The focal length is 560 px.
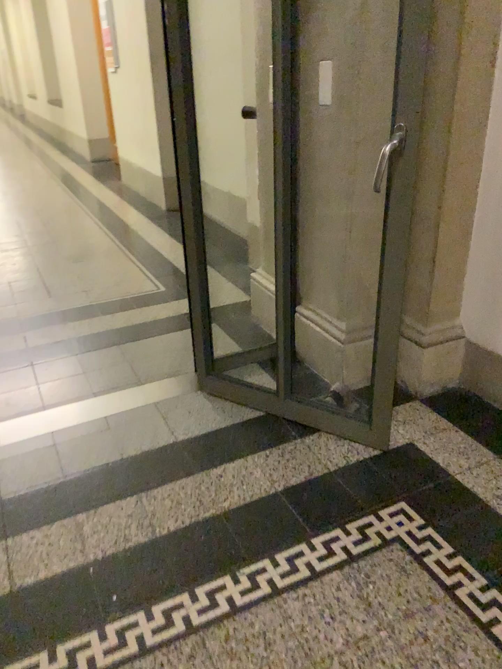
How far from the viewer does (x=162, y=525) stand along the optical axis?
5.48 ft

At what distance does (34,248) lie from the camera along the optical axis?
4.33 metres

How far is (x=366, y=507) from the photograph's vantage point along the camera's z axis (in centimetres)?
171

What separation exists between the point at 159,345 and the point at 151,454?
87 cm

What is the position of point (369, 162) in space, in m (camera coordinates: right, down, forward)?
(0.42, -0.59, 1.97)

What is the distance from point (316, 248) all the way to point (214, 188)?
2.64 metres

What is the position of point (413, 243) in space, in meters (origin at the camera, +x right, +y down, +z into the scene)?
(0.62, -0.32, 2.10)

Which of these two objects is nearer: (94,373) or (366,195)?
(366,195)

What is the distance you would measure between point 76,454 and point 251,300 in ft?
4.28

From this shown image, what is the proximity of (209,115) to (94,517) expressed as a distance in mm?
3520

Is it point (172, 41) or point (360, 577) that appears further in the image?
point (172, 41)

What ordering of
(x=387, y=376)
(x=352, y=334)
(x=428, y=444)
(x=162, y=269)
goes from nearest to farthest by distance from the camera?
(x=387, y=376)
(x=428, y=444)
(x=352, y=334)
(x=162, y=269)

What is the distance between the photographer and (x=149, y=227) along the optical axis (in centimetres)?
498

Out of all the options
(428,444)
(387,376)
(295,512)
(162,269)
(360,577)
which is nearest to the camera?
(360,577)

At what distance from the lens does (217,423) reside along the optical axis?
84.4 inches

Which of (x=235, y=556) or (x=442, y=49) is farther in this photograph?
(x=442, y=49)

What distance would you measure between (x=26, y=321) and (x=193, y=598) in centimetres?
210

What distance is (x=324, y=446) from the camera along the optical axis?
1.98 meters

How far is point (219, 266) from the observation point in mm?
3764

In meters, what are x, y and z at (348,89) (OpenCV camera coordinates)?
(0.34, -0.82, 1.91)

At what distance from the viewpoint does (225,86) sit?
424 cm

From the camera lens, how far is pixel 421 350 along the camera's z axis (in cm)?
222

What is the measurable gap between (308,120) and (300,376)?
37.3 inches
